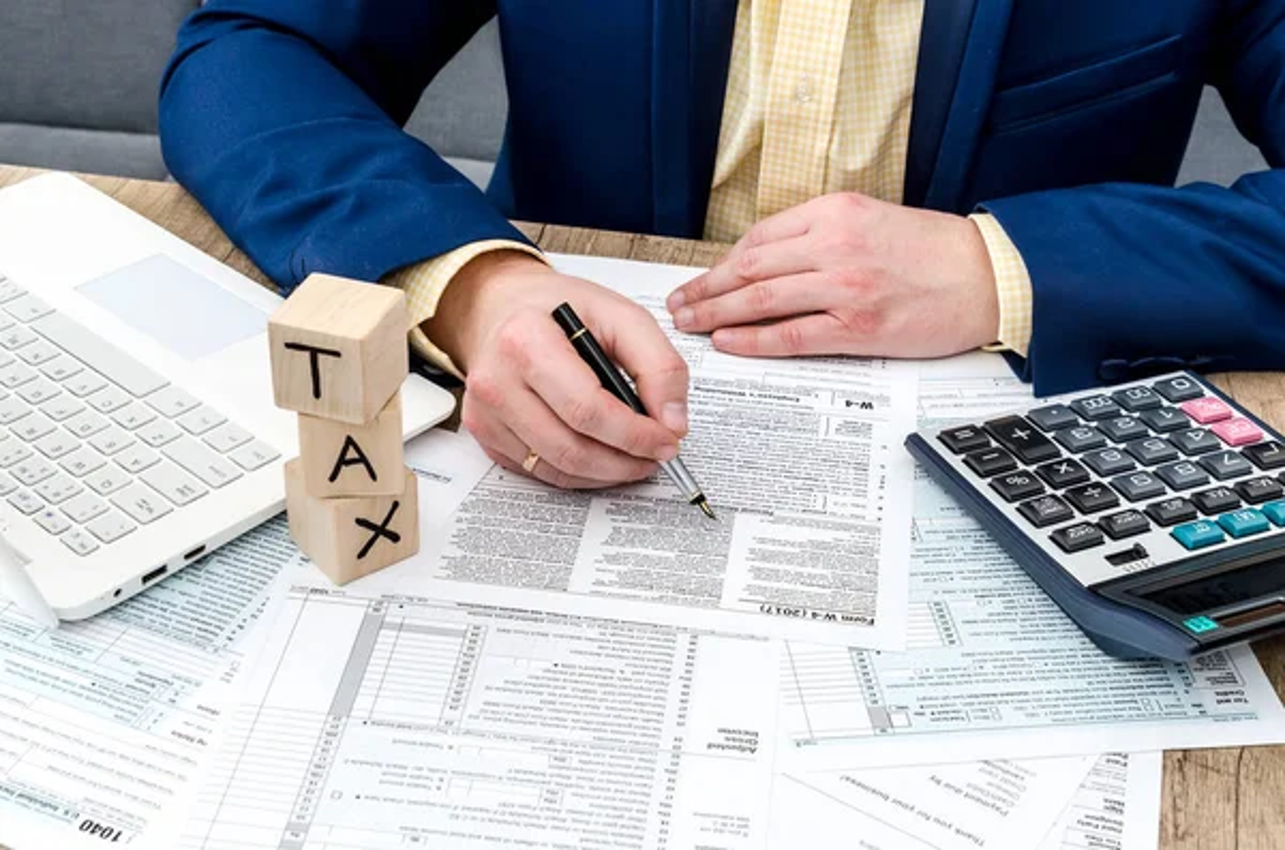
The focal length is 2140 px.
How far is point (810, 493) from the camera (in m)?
0.887
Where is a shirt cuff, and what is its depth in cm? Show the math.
Position in the image: (435, 285)
Opposite edges: (412, 345), (485, 240)
Size in the image = √((485 - 412)² + (345 - 240)²) = 128 px
True size ≈ 5.8 cm
Depth = focal length × true size / size in the image = 2140 × 5.8 / 128 = 97.0 cm
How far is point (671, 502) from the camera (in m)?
0.881
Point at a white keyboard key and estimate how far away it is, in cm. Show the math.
Position in the image: (99, 354)
Opposite edges: (37, 320), (159, 388)
Size in the image = √((159 - 37)² + (388 - 320)²) = 140 px
True size ≈ 6.0 cm
Depth = focal length × true size / size in the image = 2140 × 6.0 / 140 = 91.7 cm
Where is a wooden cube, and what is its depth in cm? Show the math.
Position in the image: (339, 347)
Opposite edges: (298, 412), (380, 287)
Size in the image = √((380 - 298)² + (412 - 287)²) = 149 px
True size ≈ 5.4 cm
Depth = focal length × true size / size in the image = 2140 × 5.4 / 149 = 77.6 cm
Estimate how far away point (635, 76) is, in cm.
113.0
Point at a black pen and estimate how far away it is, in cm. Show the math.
Position in the image: (624, 395)
Opposite edges: (560, 305), (712, 519)
Size in the image = √((712 - 560)² + (519 - 305)²) = 262 px
True size ≈ 10.8 cm
Depth = focal length × true size / size in the image = 2140 × 10.8 / 262 = 88.2 cm
